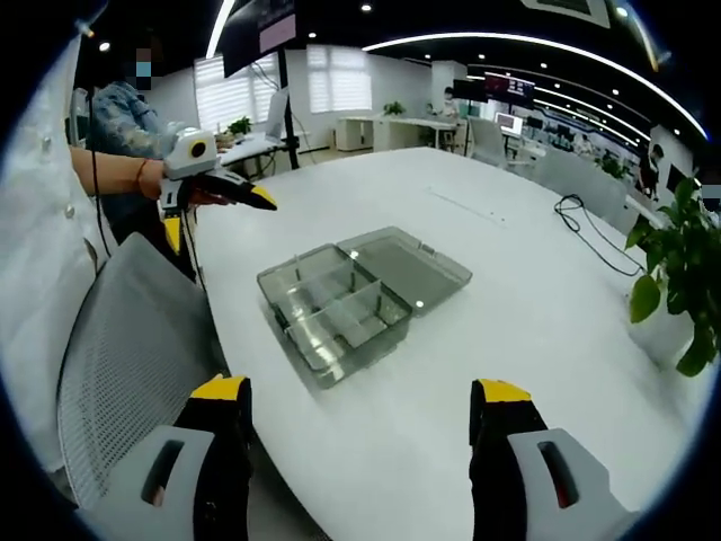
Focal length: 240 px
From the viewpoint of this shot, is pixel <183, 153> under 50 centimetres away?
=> Yes
